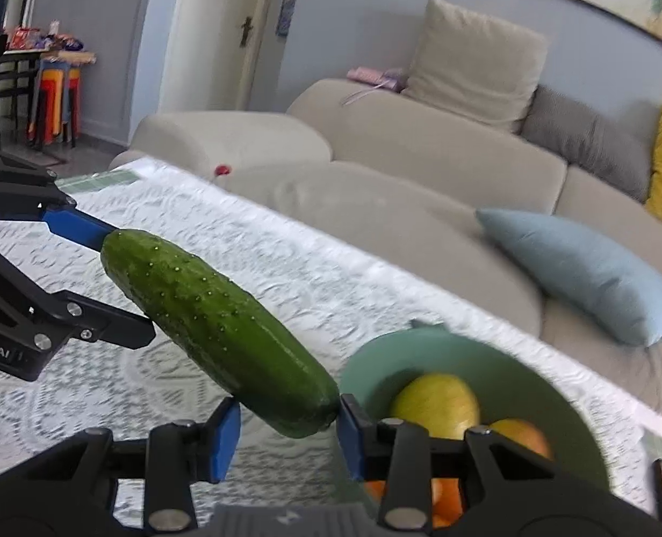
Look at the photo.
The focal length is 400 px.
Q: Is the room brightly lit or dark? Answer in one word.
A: Bright
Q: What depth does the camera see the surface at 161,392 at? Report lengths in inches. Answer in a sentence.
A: From the viewpoint of this photo, the surface at 161,392 is 10.6 inches away.
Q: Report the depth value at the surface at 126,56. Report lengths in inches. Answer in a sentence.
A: Along the camera's viewing axis, the surface at 126,56 is 78.7 inches out.
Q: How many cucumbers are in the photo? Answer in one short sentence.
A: There is one cucumber.
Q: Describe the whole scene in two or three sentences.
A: Black grippers with blue-lined tips hold a green cucumber above a table covered with a white patterned cloth. A green bowl of fruit sits on the table. Behind it are a beige sofa with cushions, a door, and a cluttered table with colorful stools in the far corner.
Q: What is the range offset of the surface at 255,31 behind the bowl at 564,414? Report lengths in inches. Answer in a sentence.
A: With the bowl at 564,414 set to zero depth, the surface at 255,31 sits at 95.8 inches.
